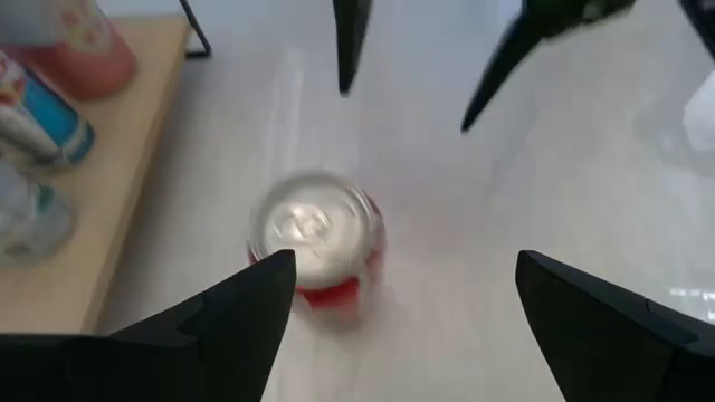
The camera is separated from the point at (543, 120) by 0.326 m.
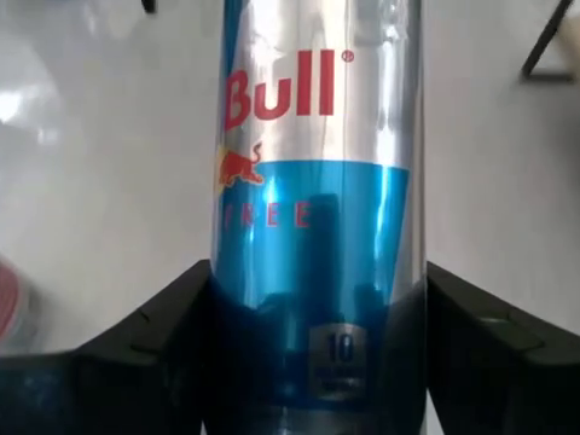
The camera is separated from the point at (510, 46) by 0.321 m.
